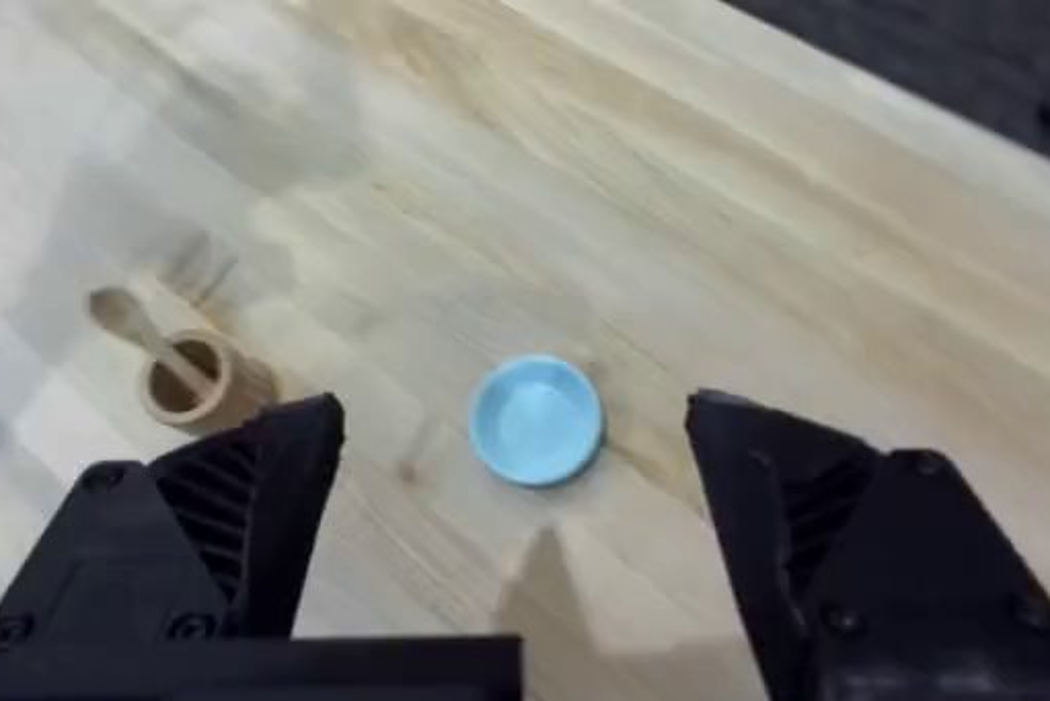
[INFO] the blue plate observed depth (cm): 45.3
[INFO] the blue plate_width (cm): 8.1
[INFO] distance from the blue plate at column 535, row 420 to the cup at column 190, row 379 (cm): 21.0
